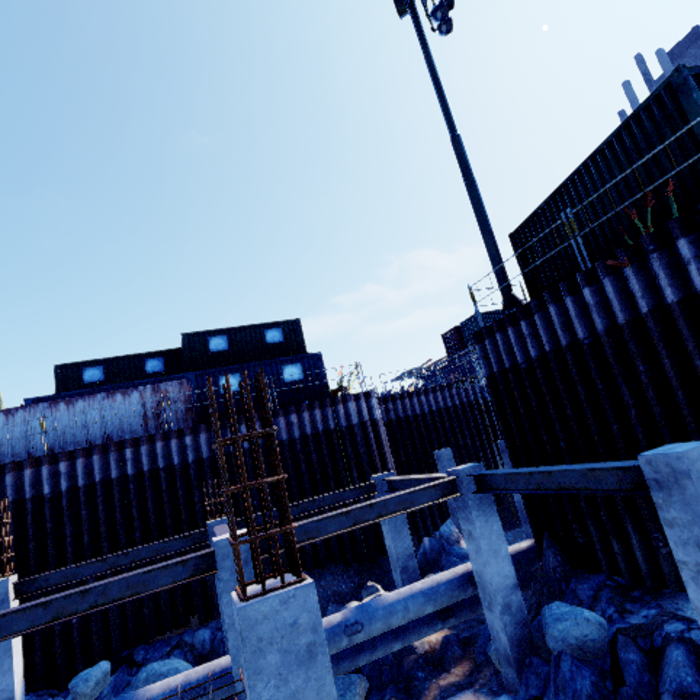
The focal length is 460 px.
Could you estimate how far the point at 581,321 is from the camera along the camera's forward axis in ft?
30.4

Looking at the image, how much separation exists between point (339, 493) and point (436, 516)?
446 inches

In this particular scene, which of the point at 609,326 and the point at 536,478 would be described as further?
the point at 609,326

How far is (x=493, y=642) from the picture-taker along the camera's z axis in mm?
9658

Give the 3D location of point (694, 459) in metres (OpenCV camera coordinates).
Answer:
(3.98, 1.26, 5.28)

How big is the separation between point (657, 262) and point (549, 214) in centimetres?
443

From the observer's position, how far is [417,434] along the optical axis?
2472 centimetres

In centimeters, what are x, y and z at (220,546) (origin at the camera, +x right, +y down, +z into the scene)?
(-221, 335, 813)

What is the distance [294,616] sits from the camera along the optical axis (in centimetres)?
364

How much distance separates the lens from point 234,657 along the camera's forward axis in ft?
25.5

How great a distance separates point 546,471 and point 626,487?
4.42 ft

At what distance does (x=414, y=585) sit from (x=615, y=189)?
9.92m

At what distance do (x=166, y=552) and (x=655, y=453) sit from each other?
11670 millimetres

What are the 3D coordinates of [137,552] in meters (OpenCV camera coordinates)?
(-5.45, 5.19, 12.30)

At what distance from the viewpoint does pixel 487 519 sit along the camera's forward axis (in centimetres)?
972

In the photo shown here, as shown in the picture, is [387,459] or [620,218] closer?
[620,218]

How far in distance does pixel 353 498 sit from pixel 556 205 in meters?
10.00

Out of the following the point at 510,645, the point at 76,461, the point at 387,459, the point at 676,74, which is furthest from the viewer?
the point at 387,459

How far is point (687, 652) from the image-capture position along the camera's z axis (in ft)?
22.0

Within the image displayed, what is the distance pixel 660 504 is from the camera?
5621 millimetres

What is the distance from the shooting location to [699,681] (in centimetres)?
634

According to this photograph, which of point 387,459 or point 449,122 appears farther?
point 387,459

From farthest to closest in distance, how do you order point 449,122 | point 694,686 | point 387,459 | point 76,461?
point 387,459 → point 76,461 → point 449,122 → point 694,686
